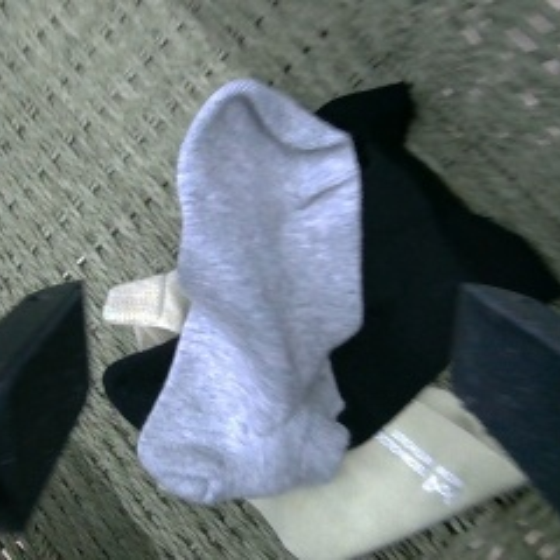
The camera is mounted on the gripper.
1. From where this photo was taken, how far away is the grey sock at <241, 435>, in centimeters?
15.6 centimeters.
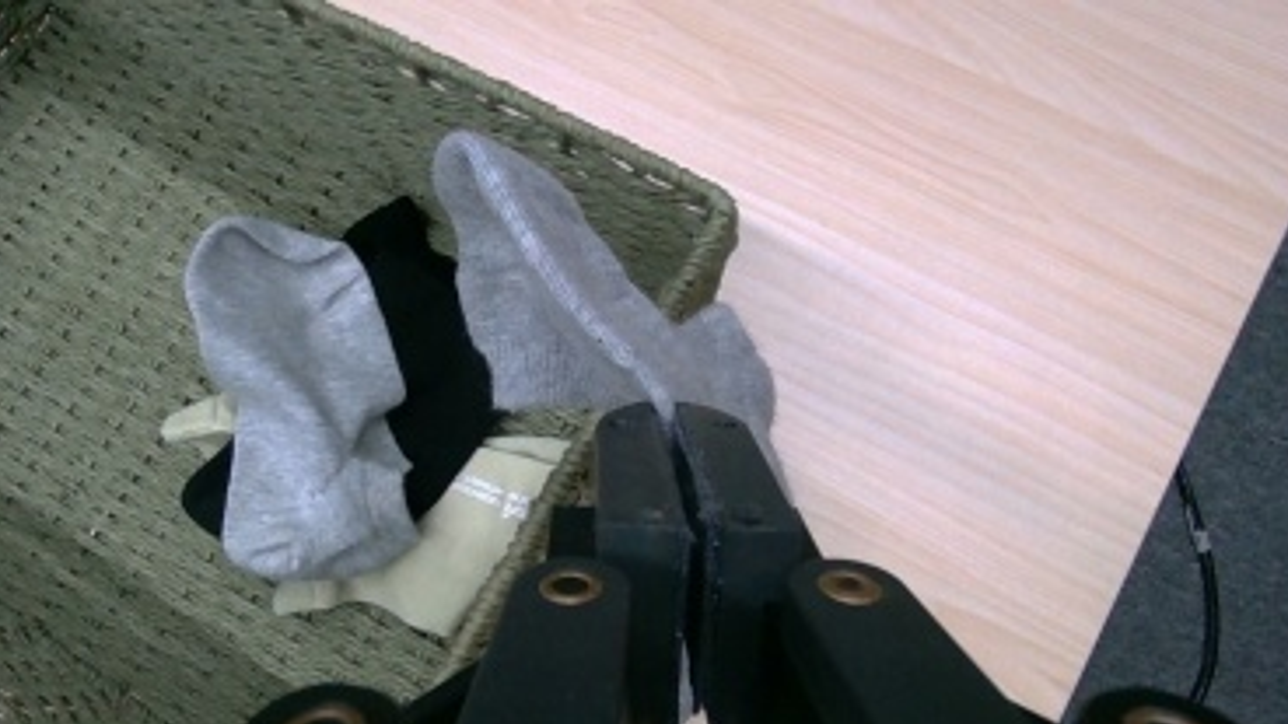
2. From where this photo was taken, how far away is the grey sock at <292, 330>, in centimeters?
27.7 centimeters.
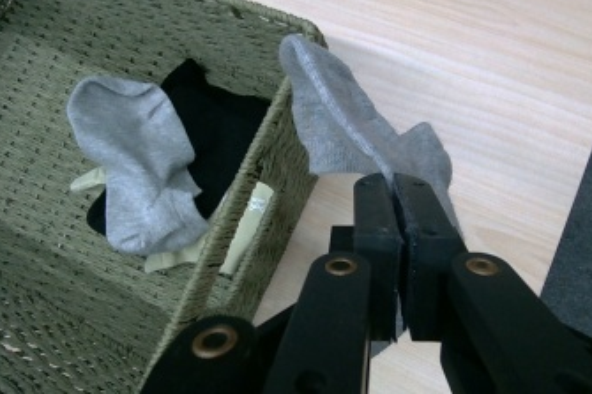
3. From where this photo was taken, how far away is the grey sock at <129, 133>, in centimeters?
27.5 centimeters.
